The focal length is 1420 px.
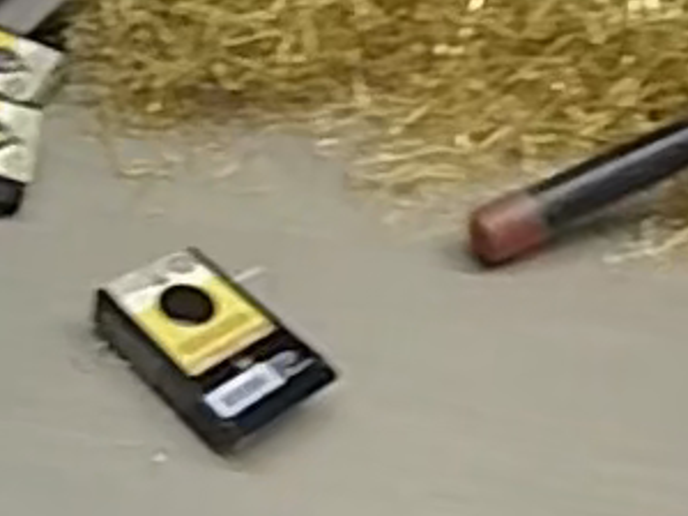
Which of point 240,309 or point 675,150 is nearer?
point 240,309

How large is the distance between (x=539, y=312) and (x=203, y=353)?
0.16 metres

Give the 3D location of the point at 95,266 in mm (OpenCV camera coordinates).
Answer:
(-113, 4, 639)

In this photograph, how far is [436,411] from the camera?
0.59 m

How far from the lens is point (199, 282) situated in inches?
23.94

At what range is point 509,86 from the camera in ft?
2.38

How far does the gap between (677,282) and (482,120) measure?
12.8 cm

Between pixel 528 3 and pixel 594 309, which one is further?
pixel 528 3

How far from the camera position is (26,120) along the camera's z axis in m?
0.66

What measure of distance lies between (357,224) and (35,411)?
190 millimetres

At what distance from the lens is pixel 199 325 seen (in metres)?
0.59

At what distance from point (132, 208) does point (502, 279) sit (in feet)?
0.58

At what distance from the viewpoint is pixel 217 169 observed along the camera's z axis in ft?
2.28

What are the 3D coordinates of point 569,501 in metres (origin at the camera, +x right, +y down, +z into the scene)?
(0.089, 0.096, 0.569)

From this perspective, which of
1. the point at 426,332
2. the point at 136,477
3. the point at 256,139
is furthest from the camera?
the point at 256,139

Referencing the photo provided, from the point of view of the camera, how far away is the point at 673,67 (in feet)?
2.39

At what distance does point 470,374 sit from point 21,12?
317 millimetres

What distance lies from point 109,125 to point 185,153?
41 mm

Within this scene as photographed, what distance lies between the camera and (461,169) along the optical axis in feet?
2.35

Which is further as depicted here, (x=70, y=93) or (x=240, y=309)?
(x=70, y=93)

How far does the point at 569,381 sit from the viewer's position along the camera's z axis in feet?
2.02

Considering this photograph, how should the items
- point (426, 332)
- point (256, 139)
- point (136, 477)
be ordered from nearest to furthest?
point (136, 477) → point (426, 332) → point (256, 139)

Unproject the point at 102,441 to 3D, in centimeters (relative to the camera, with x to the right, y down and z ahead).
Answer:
(-9.7, 7.3, 56.2)
